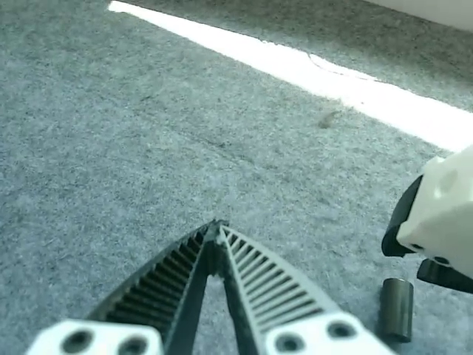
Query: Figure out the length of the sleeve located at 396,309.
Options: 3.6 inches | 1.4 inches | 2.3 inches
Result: 1.4 inches
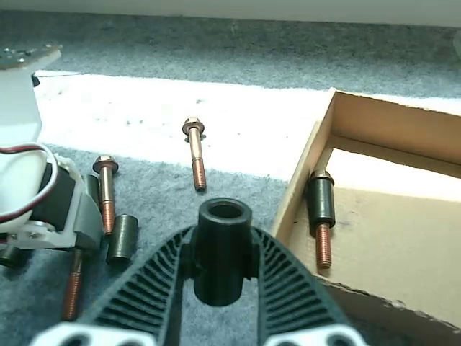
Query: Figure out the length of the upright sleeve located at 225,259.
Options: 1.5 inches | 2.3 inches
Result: 1.5 inches
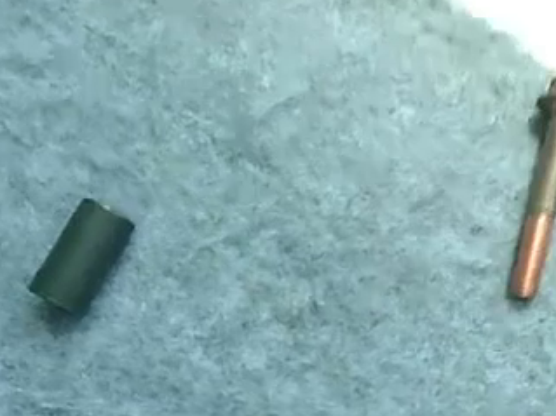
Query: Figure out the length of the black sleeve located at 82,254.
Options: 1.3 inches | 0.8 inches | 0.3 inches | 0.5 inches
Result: 1.3 inches
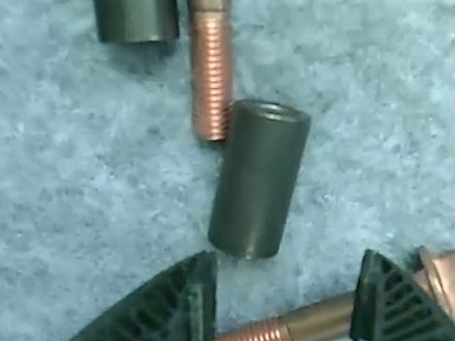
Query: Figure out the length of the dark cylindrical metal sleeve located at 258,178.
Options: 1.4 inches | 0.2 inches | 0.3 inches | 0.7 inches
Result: 1.4 inches
